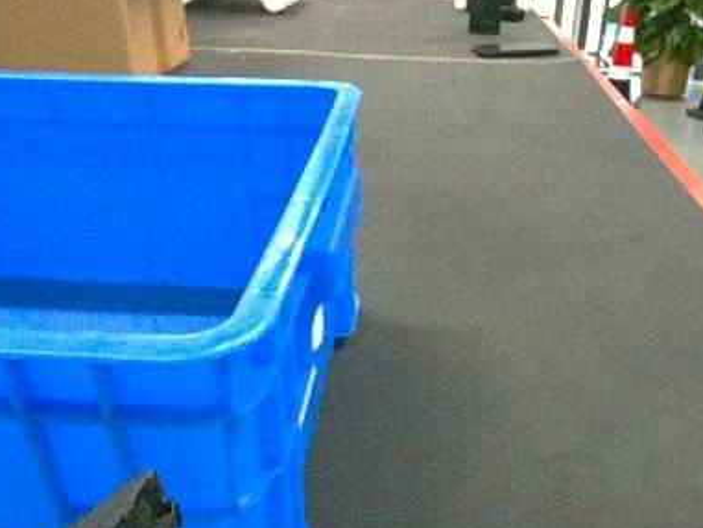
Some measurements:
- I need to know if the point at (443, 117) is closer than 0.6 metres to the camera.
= No.
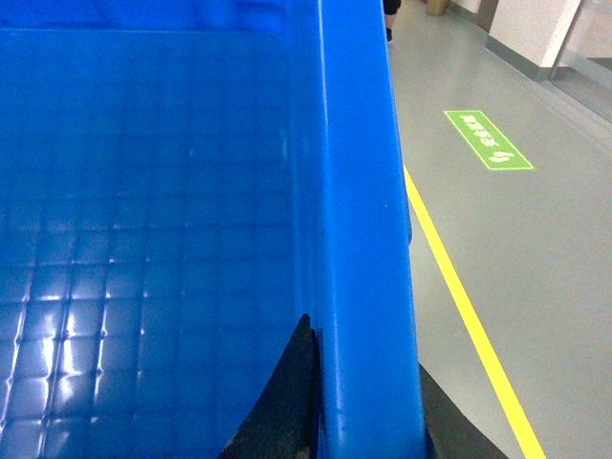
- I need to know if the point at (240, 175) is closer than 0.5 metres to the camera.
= Yes.
